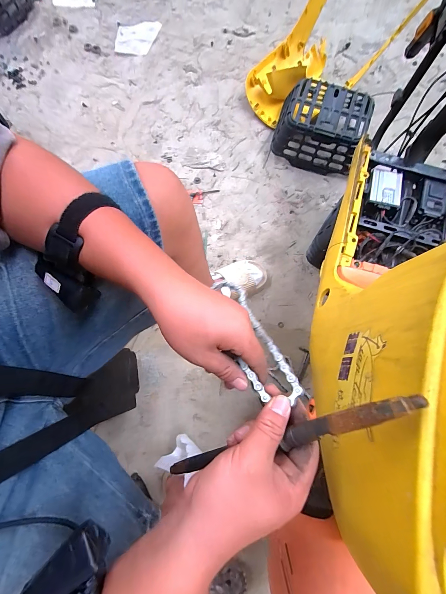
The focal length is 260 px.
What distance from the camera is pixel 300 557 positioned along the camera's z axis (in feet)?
1.236

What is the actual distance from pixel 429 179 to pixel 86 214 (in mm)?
766

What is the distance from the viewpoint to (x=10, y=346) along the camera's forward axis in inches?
12.95

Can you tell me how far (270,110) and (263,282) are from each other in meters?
0.735

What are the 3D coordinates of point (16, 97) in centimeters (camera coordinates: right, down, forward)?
(-81.7, -79.2, 105.2)

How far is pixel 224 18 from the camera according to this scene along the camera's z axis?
123.9 centimetres

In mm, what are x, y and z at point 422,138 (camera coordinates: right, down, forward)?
(473, -376, 627)

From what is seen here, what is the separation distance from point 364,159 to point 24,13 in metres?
1.567

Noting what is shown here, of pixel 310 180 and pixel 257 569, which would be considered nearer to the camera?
pixel 257 569

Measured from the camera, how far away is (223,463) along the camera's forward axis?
21.0cm

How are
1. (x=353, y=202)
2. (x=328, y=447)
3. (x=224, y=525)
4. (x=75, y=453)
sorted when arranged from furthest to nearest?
(x=353, y=202) > (x=75, y=453) > (x=328, y=447) > (x=224, y=525)

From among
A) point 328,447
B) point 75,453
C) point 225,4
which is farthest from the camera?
point 225,4

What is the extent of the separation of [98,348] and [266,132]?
3.390 ft

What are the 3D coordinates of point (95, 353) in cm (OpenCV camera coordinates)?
(-19.9, 8.9, 41.4)

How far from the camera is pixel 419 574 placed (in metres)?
0.159

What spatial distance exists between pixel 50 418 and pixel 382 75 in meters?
1.725

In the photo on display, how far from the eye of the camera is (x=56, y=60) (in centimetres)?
106.5

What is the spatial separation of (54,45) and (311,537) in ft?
5.570

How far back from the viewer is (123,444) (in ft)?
2.388

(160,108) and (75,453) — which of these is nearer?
(75,453)

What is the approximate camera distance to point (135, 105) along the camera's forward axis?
107.0 centimetres

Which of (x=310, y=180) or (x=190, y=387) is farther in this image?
(x=310, y=180)

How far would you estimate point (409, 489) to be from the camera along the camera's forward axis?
17.9 cm
